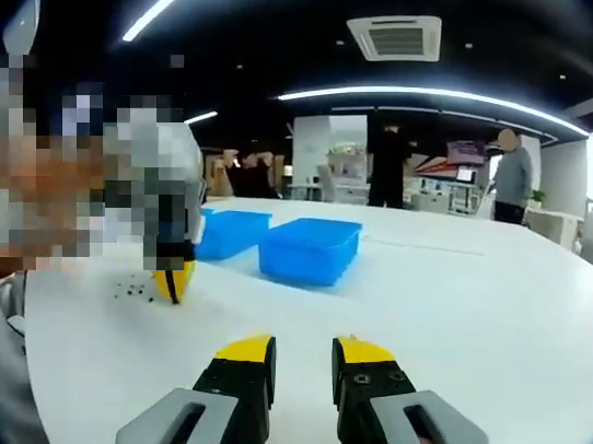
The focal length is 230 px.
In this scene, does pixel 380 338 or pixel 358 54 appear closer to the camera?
pixel 380 338

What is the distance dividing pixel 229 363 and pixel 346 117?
4543 mm

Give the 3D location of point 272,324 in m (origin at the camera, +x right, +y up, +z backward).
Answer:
(-0.023, -0.097, -0.204)

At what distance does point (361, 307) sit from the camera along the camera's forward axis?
0.23m

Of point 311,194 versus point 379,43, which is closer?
point 379,43

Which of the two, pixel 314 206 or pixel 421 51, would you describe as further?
pixel 421 51

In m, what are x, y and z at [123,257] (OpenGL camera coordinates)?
(-0.335, -0.065, -0.348)

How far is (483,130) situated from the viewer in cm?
345.8

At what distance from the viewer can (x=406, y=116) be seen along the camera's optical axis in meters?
4.21

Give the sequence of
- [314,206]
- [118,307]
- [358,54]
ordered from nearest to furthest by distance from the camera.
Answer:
[118,307] → [314,206] → [358,54]

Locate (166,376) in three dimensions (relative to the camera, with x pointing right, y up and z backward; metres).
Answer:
(-0.098, -0.114, -0.122)

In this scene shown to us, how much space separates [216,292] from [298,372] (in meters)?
0.15

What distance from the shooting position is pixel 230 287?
0.28 metres

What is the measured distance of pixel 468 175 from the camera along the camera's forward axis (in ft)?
7.94

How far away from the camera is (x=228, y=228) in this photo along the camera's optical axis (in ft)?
1.22

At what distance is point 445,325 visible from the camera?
18.0 centimetres

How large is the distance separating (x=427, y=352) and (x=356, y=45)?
10.081ft

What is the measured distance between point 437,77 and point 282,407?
3822 millimetres

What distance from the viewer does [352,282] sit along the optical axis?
0.957 feet

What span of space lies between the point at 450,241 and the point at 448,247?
7.0 centimetres

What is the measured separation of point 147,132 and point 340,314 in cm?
25.0

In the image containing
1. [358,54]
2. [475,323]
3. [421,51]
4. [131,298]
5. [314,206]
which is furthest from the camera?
[358,54]

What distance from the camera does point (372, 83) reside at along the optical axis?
10.293ft
